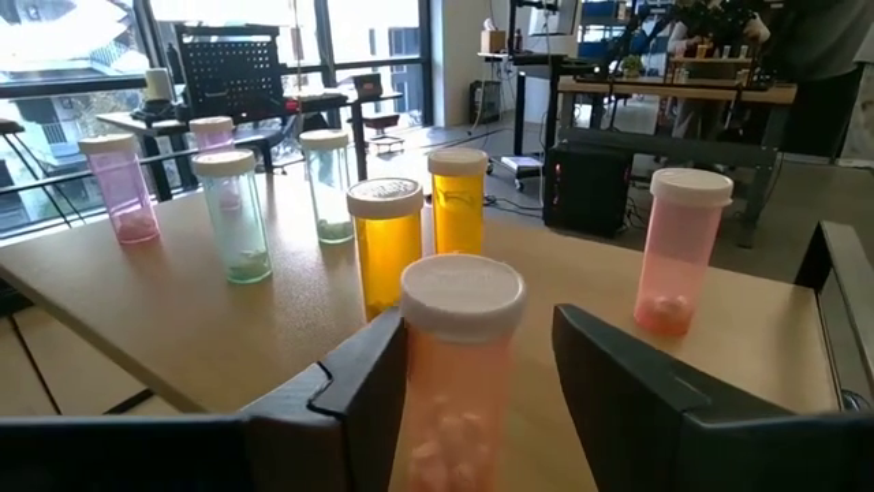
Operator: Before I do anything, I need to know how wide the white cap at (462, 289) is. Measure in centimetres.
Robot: 2.7 cm
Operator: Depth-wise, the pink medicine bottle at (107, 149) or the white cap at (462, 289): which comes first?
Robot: the white cap
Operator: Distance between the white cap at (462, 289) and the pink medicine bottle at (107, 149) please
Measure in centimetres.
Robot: 27.8 cm
